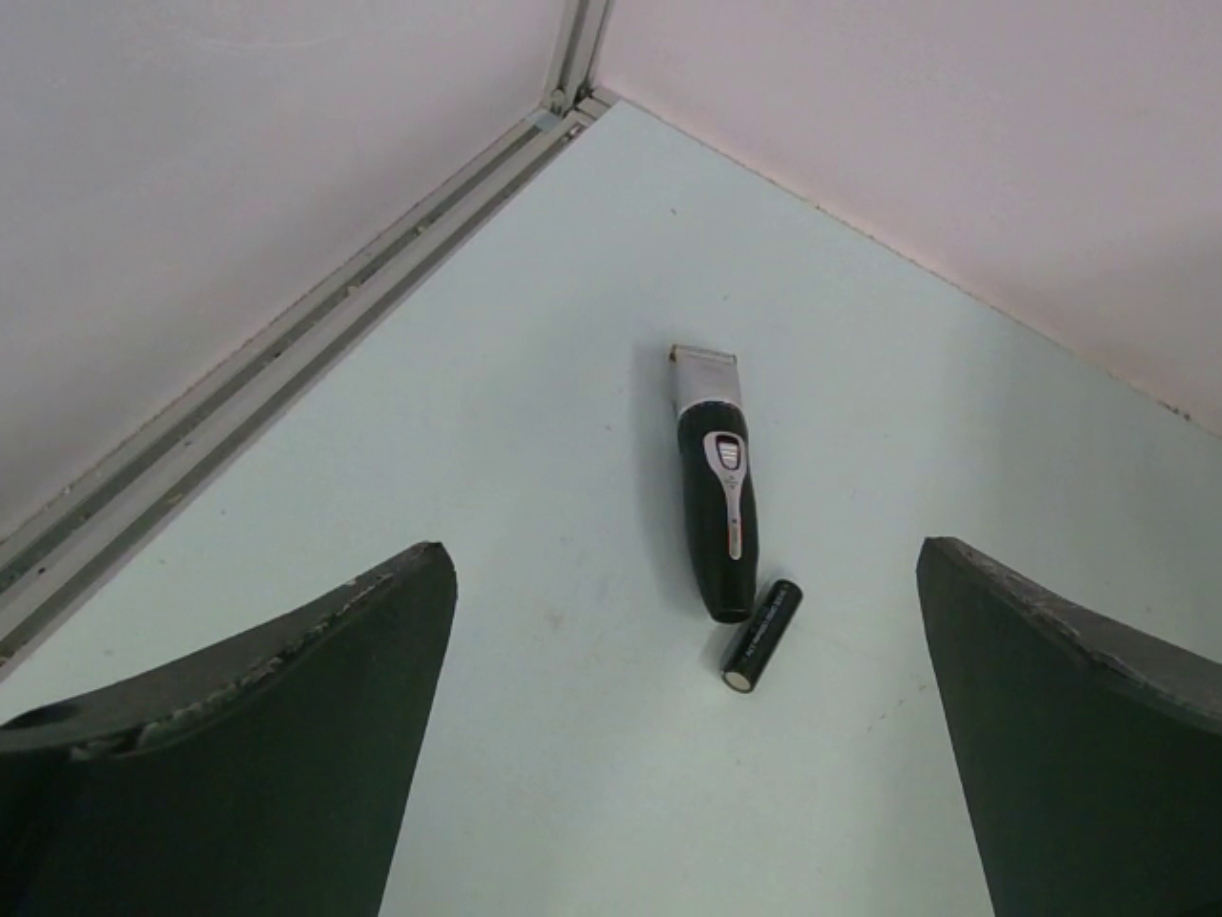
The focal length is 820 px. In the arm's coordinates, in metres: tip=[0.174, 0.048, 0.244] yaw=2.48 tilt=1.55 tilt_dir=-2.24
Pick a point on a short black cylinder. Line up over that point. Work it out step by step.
Short black cylinder: pixel (749, 654)
Going straight down, the gripper lands at: (488, 863)
Offset right in the picture ~ 0.111 m
Offset up in the picture ~ 0.103 m
Picture right, in the arm's axes = (cos(yaw), sin(yaw)) = (cos(2.48), sin(2.48)) = (-0.789, 0.614)
Picture up, in the arm's axes = (-sin(yaw), cos(yaw)) = (-0.614, -0.789)
Move = offset right * picture right + offset up * picture up = 0.111 * (-0.789, 0.614) + 0.103 * (-0.614, -0.789) = (-0.151, -0.013) m
New position = tip + move = (0.174, 0.048) + (-0.151, -0.013) = (0.023, 0.035) m
Length of the move = sqrt((-0.151)**2 + (-0.013)**2) = 0.152 m
Lined up before the move (within 0.02 m)? 0.152 >= 0.02, so no
